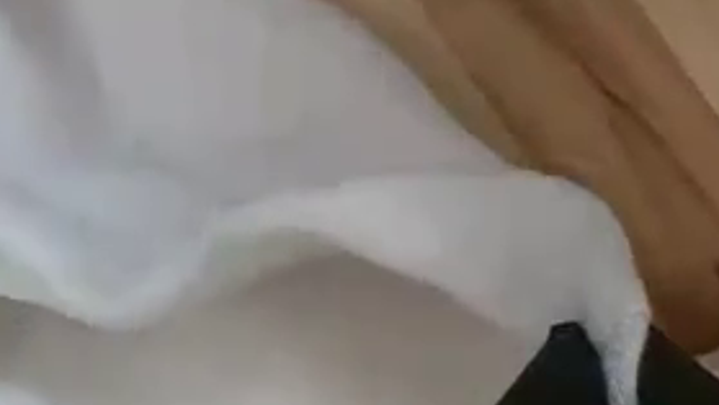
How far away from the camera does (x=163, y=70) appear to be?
219mm

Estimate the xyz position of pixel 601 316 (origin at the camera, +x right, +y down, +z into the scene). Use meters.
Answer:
(0.031, 0.015, 0.105)

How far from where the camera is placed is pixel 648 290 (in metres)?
0.206

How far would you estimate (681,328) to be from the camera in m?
0.203

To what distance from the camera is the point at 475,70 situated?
217 millimetres

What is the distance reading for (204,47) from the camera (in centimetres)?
21.7

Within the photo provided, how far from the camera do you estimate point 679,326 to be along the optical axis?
203mm

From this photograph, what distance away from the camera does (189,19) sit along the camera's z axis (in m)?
0.220

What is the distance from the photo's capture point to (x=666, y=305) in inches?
8.04

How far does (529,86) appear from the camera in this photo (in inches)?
8.40

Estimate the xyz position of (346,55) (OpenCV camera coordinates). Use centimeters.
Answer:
(-0.2, -3.6, 21.1)

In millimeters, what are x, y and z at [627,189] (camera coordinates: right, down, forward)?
(69, -3, 207)
